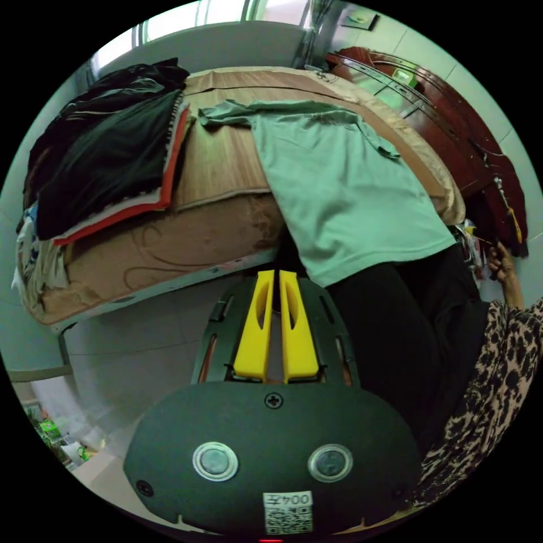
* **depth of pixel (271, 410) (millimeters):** 43
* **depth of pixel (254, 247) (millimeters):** 288
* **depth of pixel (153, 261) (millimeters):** 236
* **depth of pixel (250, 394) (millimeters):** 47
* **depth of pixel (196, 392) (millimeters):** 46
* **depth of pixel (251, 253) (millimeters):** 297
